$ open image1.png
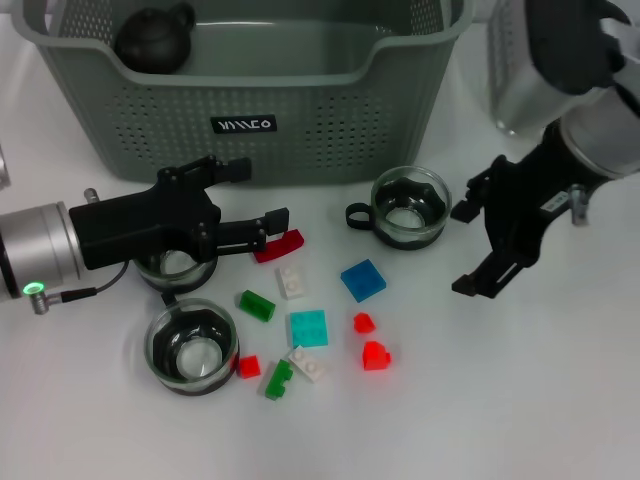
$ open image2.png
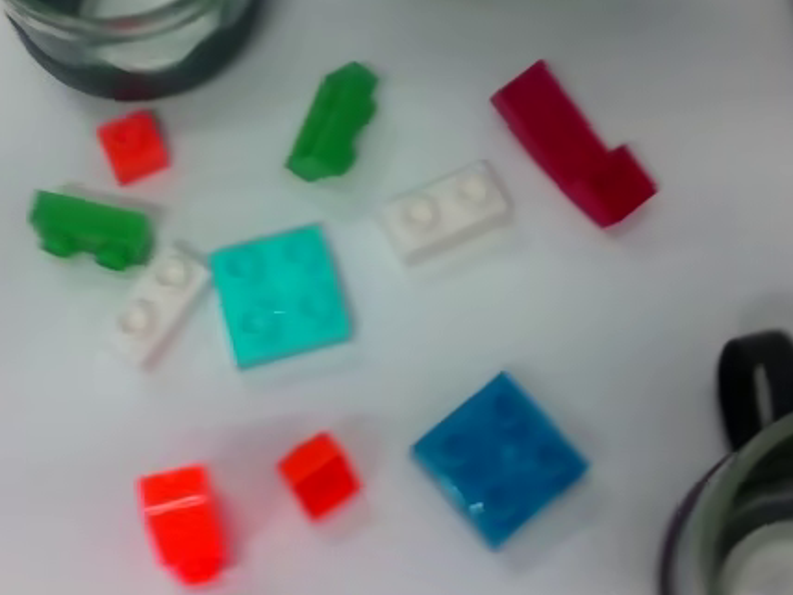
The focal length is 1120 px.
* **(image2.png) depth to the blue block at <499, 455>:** 278 millimetres
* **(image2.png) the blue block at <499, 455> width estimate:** 32 millimetres
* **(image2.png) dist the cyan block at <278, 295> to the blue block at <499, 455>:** 70 millimetres
